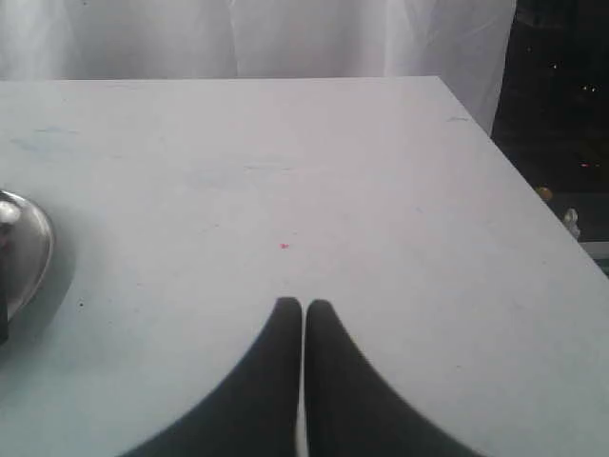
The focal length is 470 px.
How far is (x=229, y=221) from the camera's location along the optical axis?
41.8cm

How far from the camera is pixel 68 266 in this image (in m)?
0.375

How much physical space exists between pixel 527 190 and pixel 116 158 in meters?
0.423

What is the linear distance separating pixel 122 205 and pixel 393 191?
0.843ft

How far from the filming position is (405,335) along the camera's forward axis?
1.019 feet

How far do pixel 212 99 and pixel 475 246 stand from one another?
417mm

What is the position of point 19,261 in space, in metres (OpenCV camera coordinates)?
(-0.221, 0.045, 0.369)

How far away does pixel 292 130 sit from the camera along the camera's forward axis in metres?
0.563

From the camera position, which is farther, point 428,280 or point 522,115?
point 522,115

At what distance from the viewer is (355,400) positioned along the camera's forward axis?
2.90 inches

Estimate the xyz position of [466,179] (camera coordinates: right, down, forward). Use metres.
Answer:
(0.161, -0.024, 0.462)

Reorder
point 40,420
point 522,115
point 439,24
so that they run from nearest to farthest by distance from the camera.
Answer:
point 40,420, point 439,24, point 522,115

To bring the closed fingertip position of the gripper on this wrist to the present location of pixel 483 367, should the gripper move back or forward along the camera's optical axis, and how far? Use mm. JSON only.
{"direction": "forward", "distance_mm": 169}

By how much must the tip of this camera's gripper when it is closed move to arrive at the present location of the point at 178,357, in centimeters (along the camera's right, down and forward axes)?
(-7.9, 6.7, 18.2)

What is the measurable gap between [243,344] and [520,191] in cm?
29.4

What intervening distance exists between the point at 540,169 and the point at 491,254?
1.555 meters

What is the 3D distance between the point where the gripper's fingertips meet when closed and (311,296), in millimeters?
223

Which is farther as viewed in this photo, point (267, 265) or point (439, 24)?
point (439, 24)

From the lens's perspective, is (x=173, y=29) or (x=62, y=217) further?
(x=173, y=29)

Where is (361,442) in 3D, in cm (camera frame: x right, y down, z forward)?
(0.8, 3.1, 6.2)

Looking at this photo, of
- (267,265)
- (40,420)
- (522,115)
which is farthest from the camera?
(522,115)

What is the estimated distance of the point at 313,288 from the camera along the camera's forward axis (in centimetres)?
34.8

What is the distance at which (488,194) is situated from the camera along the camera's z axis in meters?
0.439

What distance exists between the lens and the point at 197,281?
1.175 feet

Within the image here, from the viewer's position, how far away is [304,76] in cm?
74.6

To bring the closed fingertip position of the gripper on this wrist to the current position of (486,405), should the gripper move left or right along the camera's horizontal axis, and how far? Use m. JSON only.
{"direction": "right", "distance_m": 0.105}

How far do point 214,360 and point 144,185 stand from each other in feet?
0.765
